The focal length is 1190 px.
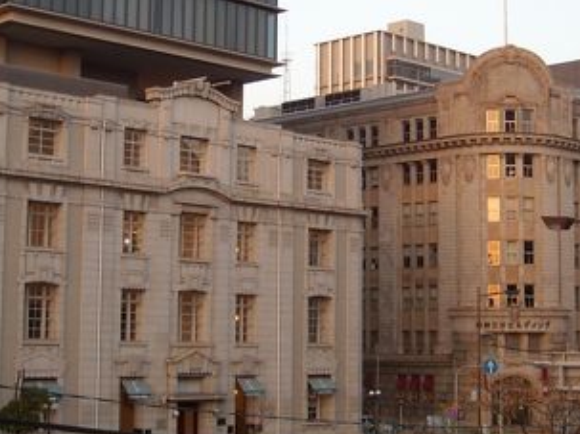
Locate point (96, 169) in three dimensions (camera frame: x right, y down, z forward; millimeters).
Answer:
(-10062, -2493, 62057)

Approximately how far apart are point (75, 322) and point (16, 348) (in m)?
3.67

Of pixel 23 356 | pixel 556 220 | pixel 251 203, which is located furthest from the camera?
pixel 251 203

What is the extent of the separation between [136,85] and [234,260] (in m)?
16.9

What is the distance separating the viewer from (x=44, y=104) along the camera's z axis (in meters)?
60.4

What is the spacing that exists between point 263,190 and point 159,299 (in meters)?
9.96

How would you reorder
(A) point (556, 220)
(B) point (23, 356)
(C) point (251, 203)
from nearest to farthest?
(A) point (556, 220) → (B) point (23, 356) → (C) point (251, 203)

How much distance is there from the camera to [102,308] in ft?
203

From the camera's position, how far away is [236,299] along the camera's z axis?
68690 millimetres

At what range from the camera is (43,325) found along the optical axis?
197 feet

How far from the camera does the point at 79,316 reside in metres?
61.1

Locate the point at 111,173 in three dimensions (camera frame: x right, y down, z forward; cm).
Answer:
(-935, -231, 6263)

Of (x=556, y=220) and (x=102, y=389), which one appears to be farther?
(x=102, y=389)

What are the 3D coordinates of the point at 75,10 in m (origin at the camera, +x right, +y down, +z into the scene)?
(-12.68, -12.22, 70.26)

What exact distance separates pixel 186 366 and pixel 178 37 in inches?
865

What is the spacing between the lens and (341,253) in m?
74.7

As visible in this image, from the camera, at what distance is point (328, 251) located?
73.9 meters

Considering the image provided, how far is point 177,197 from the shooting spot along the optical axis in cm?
6534

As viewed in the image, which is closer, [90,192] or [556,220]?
[556,220]

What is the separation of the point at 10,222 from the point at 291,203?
60.5 feet

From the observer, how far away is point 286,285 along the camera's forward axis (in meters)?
70.8

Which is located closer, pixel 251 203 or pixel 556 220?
pixel 556 220

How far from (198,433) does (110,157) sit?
1603 centimetres
